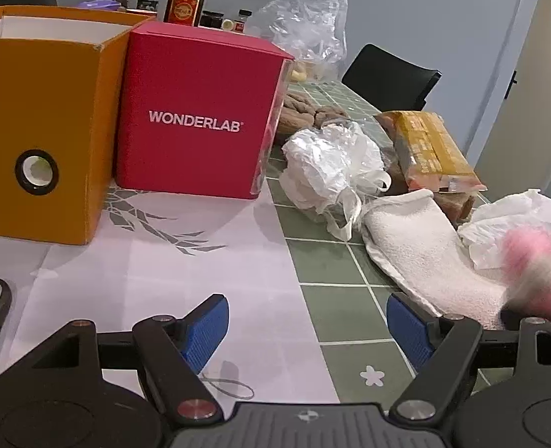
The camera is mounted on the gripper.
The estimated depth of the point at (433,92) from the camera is 1.327 meters.
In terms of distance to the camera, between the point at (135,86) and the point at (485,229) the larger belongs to the point at (485,229).
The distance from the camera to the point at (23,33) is 0.339 meters.
